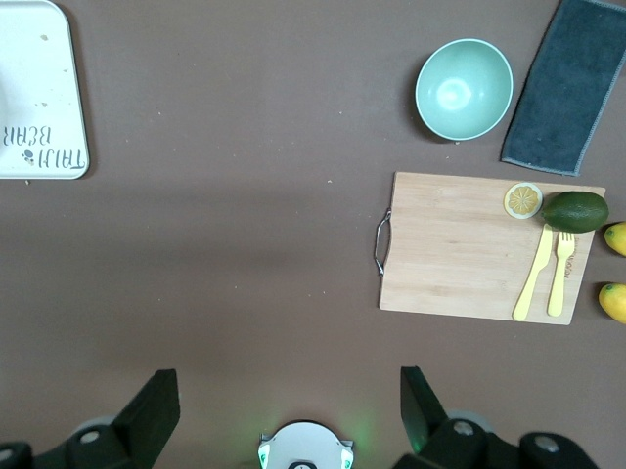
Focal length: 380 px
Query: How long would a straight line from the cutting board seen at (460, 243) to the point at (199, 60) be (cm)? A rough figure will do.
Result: 51cm
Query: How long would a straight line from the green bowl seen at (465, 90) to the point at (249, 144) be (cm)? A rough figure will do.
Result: 34cm
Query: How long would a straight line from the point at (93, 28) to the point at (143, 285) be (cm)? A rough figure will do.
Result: 42cm
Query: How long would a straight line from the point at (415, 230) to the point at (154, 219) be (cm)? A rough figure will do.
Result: 44cm
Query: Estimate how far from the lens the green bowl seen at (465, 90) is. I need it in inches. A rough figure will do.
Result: 22in
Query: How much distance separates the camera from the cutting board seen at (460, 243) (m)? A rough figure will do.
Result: 0.62m
